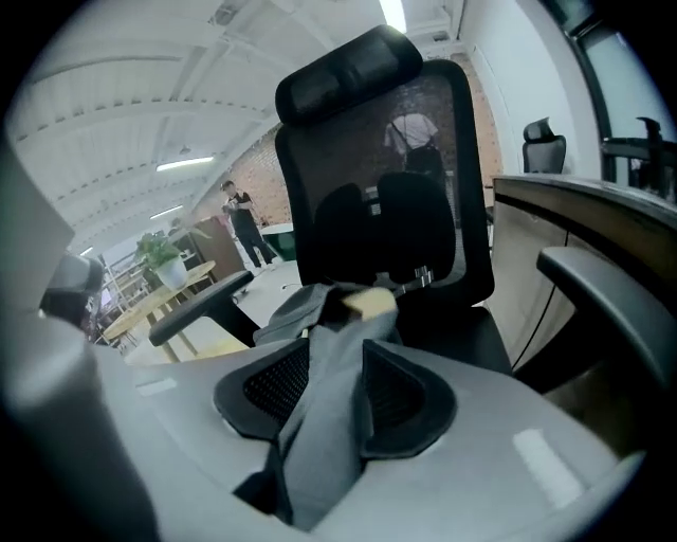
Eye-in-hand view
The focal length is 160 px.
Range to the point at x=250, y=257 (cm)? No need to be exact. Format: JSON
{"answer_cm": 254}

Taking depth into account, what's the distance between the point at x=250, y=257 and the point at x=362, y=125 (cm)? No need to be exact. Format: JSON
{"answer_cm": 273}

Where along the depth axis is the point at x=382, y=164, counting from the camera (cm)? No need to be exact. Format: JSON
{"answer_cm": 30}

